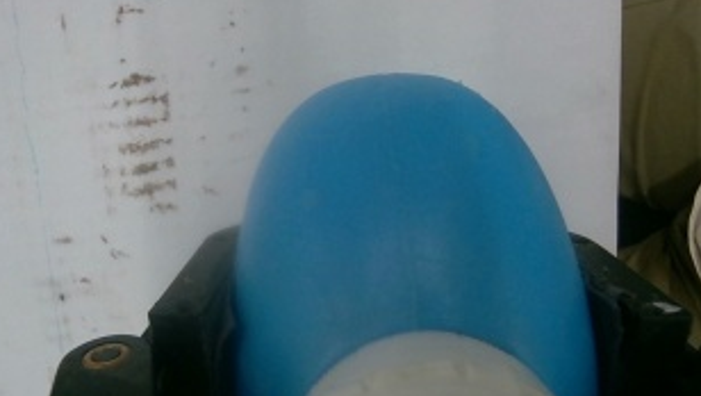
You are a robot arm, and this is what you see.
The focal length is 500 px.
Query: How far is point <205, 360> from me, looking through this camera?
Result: ~7.4 cm
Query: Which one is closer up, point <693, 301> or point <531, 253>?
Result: point <531, 253>
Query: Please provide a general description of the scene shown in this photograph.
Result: A smooth, rounded blue object with a whitish part at the bottom of the frame is positioned between two black gripper jaws. Behind it is a white surface with rows of brown marks on the left. A strip of brownish material is visible along the right edge.
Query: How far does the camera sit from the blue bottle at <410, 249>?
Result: ~7.9 cm
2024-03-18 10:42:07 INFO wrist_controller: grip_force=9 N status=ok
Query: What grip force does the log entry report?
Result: The log entry reports a grip force of 9 N.
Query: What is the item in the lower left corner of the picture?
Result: Part of a black gripper
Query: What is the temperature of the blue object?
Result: The temperature of the blue object cannot be determined from the photograph.
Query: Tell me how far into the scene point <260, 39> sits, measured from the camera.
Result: ~25.0 cm
